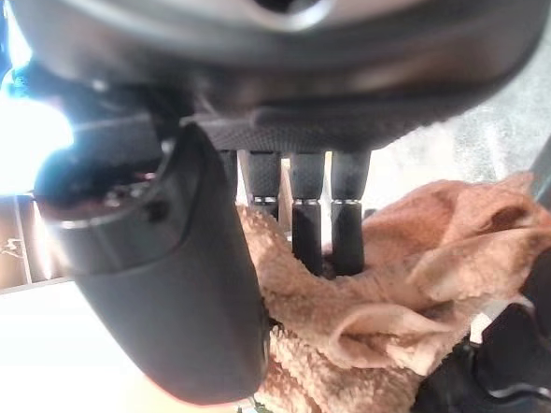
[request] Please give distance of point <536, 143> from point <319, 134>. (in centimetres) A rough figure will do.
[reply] Approximately 74 cm.
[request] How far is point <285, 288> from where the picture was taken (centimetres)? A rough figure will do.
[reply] Approximately 9 cm.
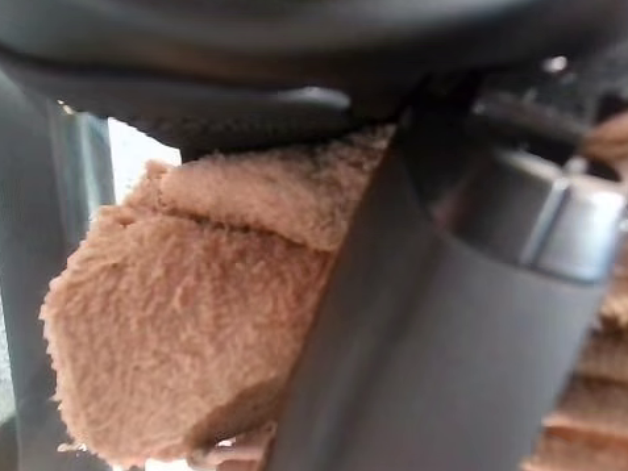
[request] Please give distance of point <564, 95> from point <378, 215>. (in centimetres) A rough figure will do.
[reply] Approximately 3 cm.
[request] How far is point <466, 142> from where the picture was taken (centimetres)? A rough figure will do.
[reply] Approximately 6 cm.
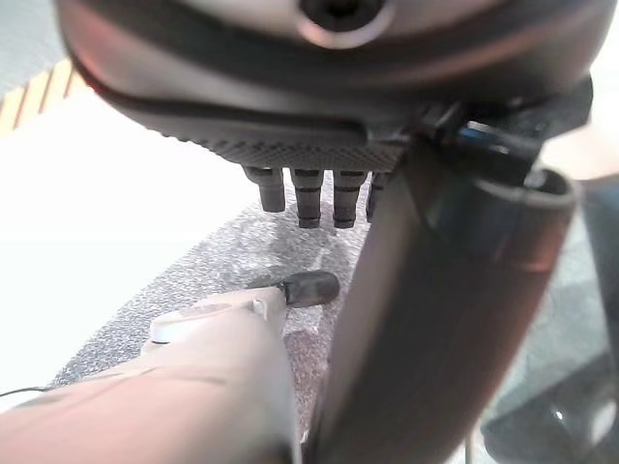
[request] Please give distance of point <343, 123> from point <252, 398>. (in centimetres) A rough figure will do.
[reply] Approximately 15 cm.
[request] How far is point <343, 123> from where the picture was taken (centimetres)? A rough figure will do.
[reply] Approximately 6 cm.
